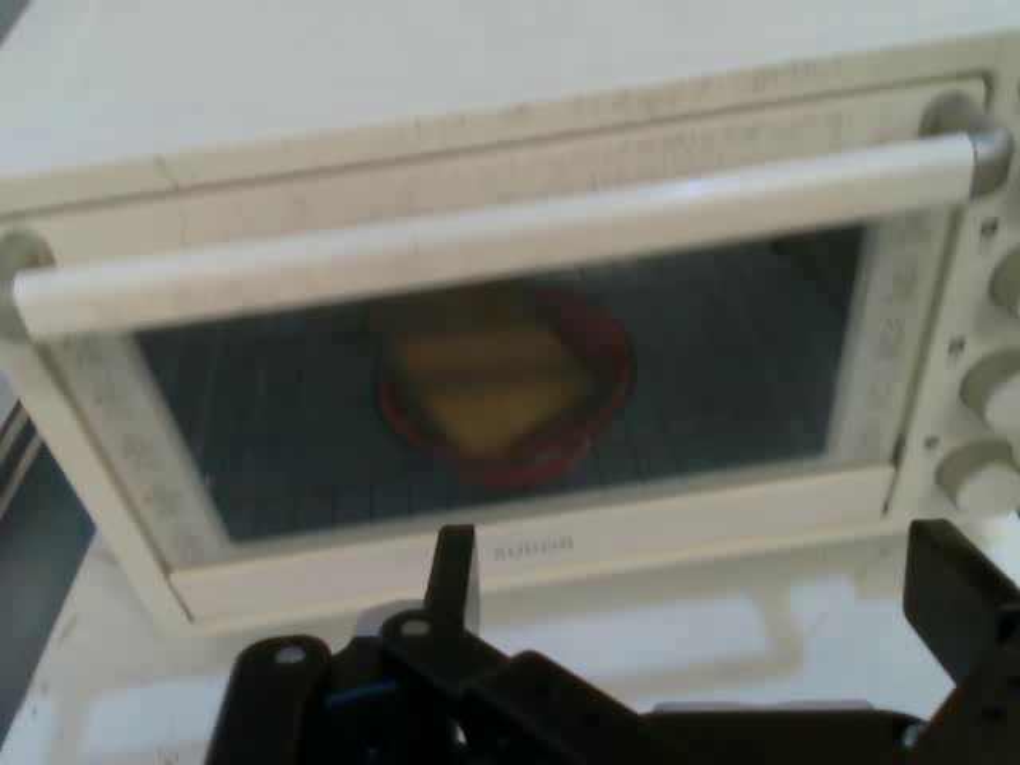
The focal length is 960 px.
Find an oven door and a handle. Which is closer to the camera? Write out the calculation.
Oven door: at (510, 383), depth: about 44.9 cm
Handle: at (496, 231), depth: about 33.9 cm
Depths: 33.9 < 44.9
Closer to the camera: handle
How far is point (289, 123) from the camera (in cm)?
36.8
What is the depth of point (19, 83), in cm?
42.0
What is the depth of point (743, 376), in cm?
45.8
